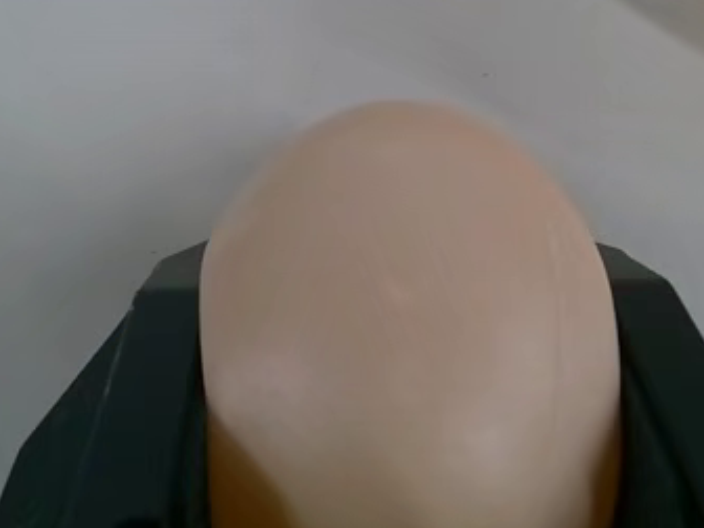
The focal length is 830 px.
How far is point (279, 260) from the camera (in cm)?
6.7
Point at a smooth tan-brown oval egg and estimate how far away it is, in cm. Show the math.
Location: (413, 363)
Edges: (207, 393), (617, 370)
Size in pixels = √((617 − 207)² + (393 − 370)²) = 411 px
Physical size ≈ 3.3 cm
Depth = focal length × physical size ÷ size in pixels = 830 × 3.3 ÷ 411 = 6.7 cm
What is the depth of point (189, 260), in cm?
7.9
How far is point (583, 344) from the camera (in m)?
0.066
